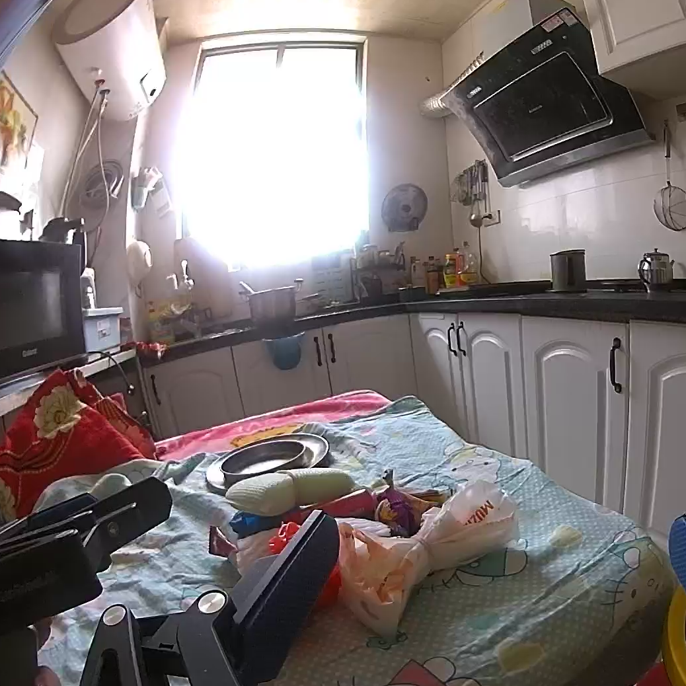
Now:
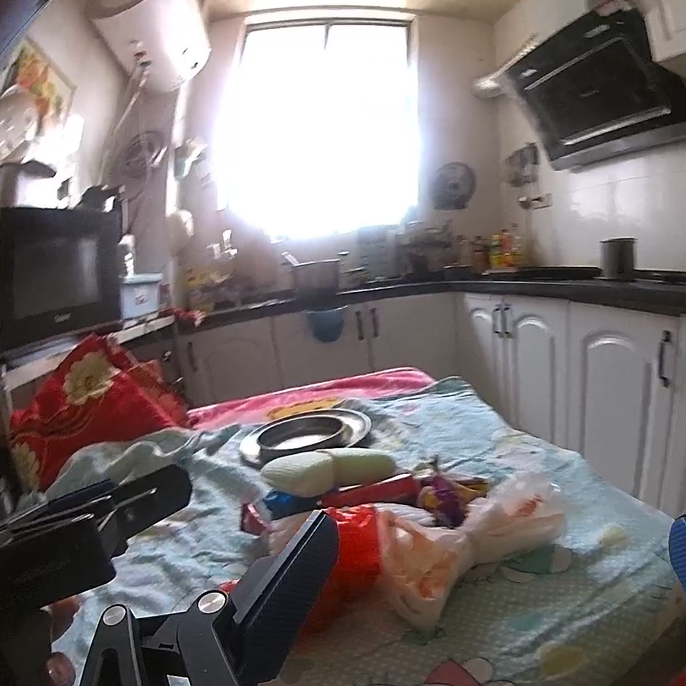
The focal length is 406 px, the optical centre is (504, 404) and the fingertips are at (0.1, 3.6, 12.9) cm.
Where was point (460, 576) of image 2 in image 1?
[418, 583]
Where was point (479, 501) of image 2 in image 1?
[432, 511]
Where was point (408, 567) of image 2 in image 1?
[365, 575]
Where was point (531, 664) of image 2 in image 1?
[490, 661]
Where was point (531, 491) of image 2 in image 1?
[481, 498]
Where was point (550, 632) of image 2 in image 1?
[506, 630]
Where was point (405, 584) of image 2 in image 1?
[364, 591]
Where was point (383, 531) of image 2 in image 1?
[341, 542]
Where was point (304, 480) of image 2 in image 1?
[267, 500]
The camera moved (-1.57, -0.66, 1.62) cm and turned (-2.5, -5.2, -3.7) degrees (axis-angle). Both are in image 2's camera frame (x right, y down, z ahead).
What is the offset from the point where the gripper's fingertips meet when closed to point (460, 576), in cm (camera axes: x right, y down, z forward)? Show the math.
In image 1: (418, 583)
Lens distortion: too large to triangulate
Estimated depth: about 27.2 cm
Right of the camera: about -3.1 cm
Down from the camera: about 12.4 cm
Offset = (right, down, depth) - fingertips = (-3.1, 12.4, 27.2) - (0.1, 3.6, 12.9) = (-3.2, 8.8, 14.3) cm
Would closing now pinch that exact spot? no
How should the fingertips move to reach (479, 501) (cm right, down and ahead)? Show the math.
In image 1: (432, 511)
Lens distortion: too large to triangulate
Estimated depth: about 32.6 cm
Right of the camera: about -2.1 cm
Down from the camera: about 8.0 cm
Offset = (right, down, depth) - fingertips = (-2.1, 8.0, 32.6) - (0.1, 3.6, 12.9) = (-2.2, 4.4, 19.7) cm
Would closing now pinch that exact spot? no
